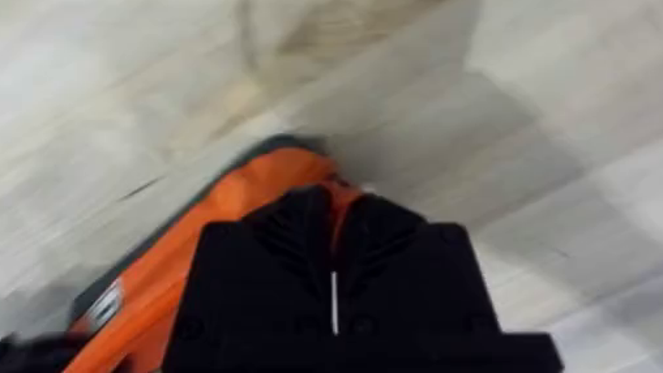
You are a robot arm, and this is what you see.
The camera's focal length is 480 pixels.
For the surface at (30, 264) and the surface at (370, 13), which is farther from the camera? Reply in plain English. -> In this photo, of the surface at (30, 264) and the surface at (370, 13), the more distant one is the surface at (30, 264).
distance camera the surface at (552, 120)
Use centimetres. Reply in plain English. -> In this image, the depth of the surface at (552, 120) is roughly 28.5 centimetres.
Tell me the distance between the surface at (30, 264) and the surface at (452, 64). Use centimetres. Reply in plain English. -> Straight-line distance, the surface at (30, 264) to the surface at (452, 64): 32.8 centimetres.
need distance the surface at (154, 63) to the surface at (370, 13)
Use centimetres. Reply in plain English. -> The surface at (154, 63) and the surface at (370, 13) sit about 13.7 centimetres from each other.
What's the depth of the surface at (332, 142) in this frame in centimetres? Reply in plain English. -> The distance from the camera to the surface at (332, 142) comes out to 30.2 centimetres.
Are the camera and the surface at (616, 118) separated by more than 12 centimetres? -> yep
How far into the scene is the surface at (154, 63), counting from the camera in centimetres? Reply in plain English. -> Seen from the camera, the surface at (154, 63) lies at a depth of 29.5 centimetres.
